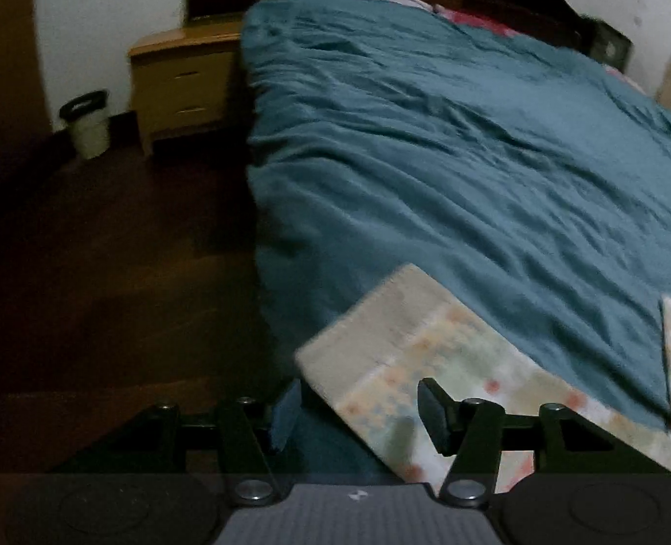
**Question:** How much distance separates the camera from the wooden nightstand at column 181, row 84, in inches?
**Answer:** About 45.7 inches

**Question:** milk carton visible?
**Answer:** No

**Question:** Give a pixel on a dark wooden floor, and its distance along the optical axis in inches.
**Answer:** column 88, row 295, 33.6 inches

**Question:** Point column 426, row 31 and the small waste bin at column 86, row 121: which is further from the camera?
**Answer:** The small waste bin at column 86, row 121

